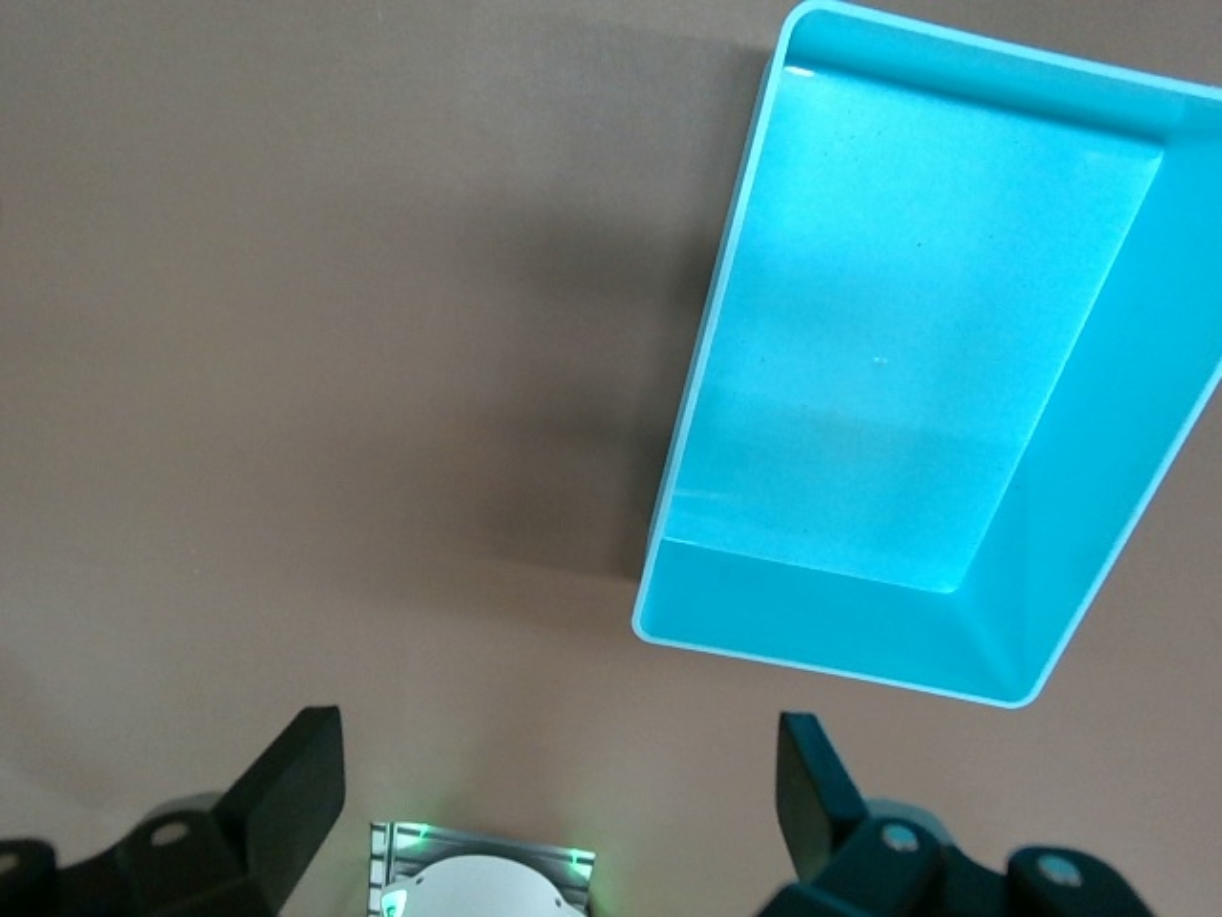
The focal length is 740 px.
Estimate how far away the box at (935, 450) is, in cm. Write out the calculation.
Real span ≈ 32.5 cm
Opposite edges: (882, 682), (1029, 47)
Span in the image = sqrt((1029 - 882)^2 + (682 - 47)^2) = 652 px
Depth = focal length * real span / span in the image = 740 * 32.5 / 652 = 36.9 cm
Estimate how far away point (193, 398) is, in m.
0.474
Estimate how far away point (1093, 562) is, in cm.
39.4
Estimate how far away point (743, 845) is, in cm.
63.0
